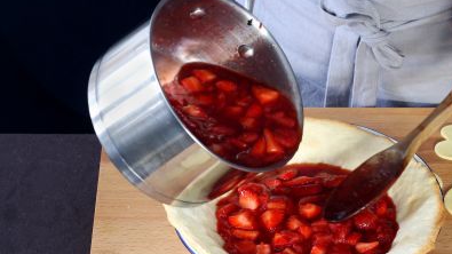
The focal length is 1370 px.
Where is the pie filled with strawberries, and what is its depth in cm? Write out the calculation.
Location: (295, 223)
Edges: (179, 230), (442, 207)
Size in the image = √((442 - 179)² + (230 - 207)²) = 264 px
Actual size ≈ 24.2 cm
Distance from the camera = focal length · actual size / size in the image = 1370 · 24.2 / 264 = 125.6 cm
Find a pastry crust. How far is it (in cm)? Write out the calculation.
Location: (349, 157)
Edges: (182, 239), (441, 196)
Size in the image = √((441 - 182)² + (239 - 196)²) = 263 px
Actual size ≈ 23.9 cm
Distance from the camera = focal length · actual size / size in the image = 1370 · 23.9 / 263 = 124.5 cm
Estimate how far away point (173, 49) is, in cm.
116.1
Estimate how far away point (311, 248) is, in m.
1.237
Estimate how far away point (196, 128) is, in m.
1.106
